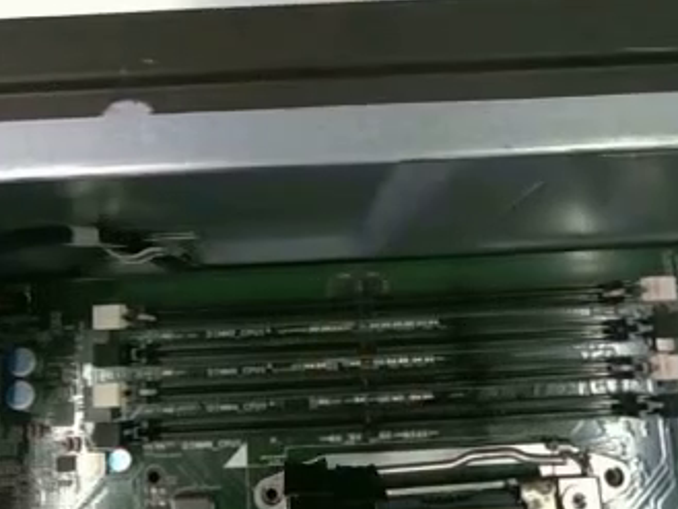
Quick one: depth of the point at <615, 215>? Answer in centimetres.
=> 20.2 centimetres.
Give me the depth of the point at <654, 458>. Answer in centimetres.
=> It's roughly 23.8 centimetres from the lens.
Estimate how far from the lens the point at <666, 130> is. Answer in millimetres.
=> Roughly 92 millimetres from the viewpoint.
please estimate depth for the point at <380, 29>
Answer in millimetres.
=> Somewhere near 90 millimetres.
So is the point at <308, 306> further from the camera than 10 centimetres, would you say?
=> Yep
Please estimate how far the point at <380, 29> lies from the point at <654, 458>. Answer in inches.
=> The distance is about 7.4 inches.
